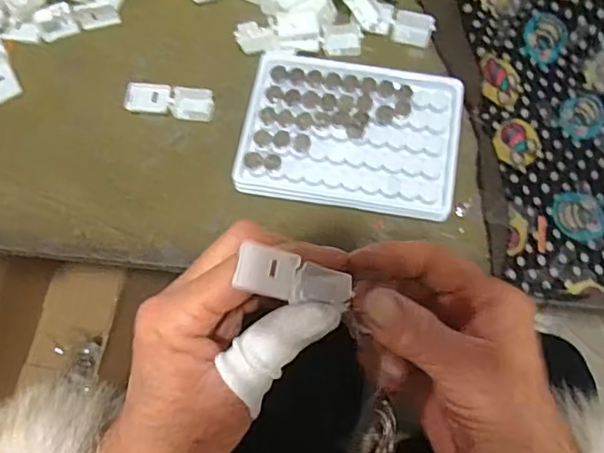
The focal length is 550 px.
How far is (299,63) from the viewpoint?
35.8 cm

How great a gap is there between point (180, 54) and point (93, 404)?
0.791 feet

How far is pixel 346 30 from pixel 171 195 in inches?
6.50

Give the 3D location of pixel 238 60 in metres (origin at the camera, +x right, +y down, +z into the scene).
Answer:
(-0.044, -0.115, 0.382)

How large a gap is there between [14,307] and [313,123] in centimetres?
68.9

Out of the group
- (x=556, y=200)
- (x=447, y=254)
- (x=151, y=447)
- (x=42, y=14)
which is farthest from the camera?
(x=42, y=14)

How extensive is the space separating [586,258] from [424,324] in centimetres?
14.6

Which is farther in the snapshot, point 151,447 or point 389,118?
point 389,118

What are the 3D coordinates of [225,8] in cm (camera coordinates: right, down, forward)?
(-5.5, -15.8, 39.8)

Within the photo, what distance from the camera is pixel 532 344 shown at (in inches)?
9.69

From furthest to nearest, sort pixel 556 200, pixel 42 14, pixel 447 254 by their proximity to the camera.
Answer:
pixel 42 14, pixel 556 200, pixel 447 254

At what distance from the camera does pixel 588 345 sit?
1008 mm

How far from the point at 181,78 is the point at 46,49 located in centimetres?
10.1

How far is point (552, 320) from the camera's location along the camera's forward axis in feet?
3.156

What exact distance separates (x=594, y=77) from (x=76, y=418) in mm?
367

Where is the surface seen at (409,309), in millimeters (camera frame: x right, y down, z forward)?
(46, 35, 237)

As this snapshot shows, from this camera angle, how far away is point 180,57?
386 millimetres

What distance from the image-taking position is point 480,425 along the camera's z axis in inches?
9.16

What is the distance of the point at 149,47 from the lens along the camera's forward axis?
38.8 centimetres

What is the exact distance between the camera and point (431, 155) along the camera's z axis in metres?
0.339

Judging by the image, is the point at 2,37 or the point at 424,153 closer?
the point at 424,153

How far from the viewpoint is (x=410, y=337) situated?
235 mm
